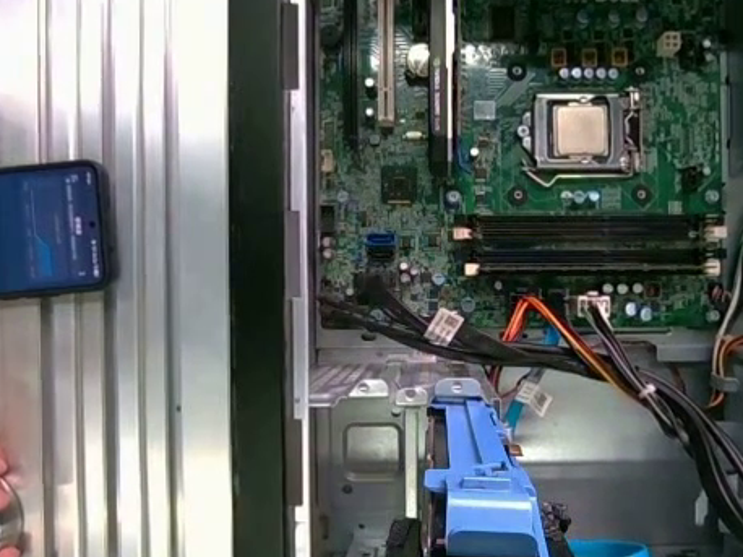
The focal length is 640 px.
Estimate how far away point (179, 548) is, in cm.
40.3
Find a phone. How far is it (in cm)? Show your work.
Pixel: (4, 231)
Opposite edges: (6, 168), (17, 296)
Size in pixels = √((17 - 6)² + (296 - 168)²) = 128 px
Real size ≈ 7.8 cm
Depth = focal length × real size / size in pixels = 640 × 7.8 / 128 = 39.0 cm
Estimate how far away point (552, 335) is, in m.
0.345
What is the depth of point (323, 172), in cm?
38.1
